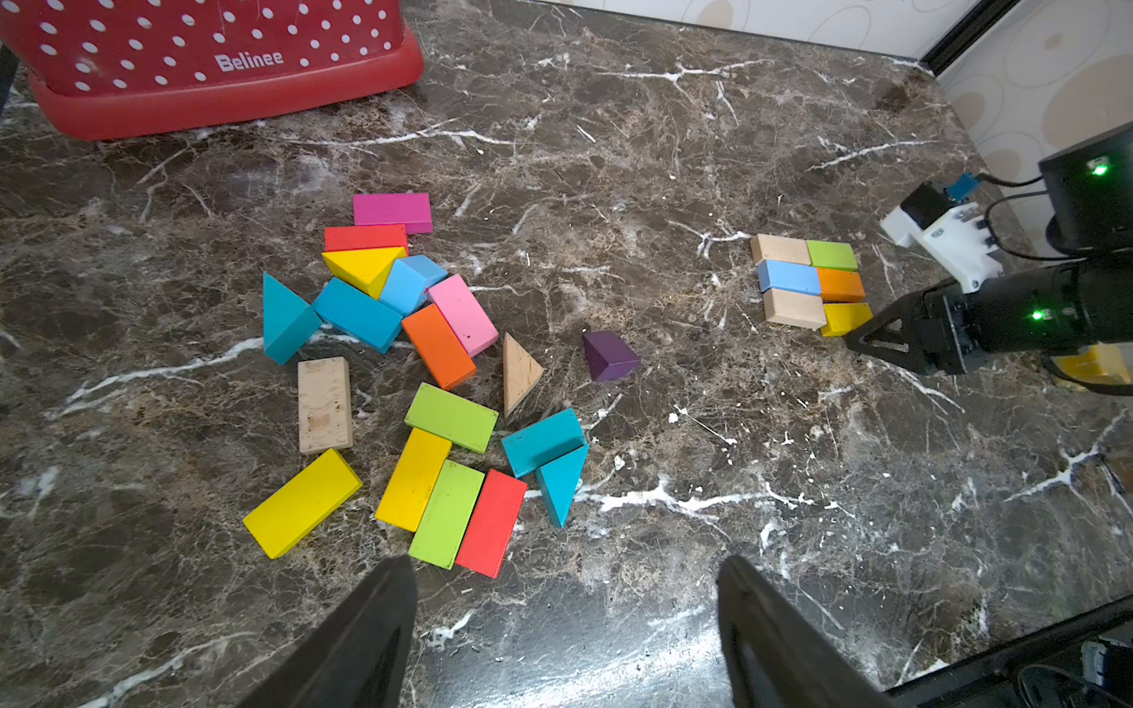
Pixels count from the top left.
Q1. Could you estimate how far the purple block seen at x=611, y=360 is from the camera in cm? Roughly is fine. Answer in JSON.
A1. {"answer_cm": 31}

Q2. To grasp the green block seen at x=438, y=537, what opening width is needed in cm? Roughly is fine. Answer in JSON.
A2. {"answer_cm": 3}

Q3. How wide should I open the fingers to get around the purple block seen at x=611, y=360 in cm? Roughly is fine. Answer in JSON.
A3. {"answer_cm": 4}

Q4. What's the depth to the red polka-dot toaster in cm? Roughly is fine. Answer in JSON.
A4. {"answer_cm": 28}

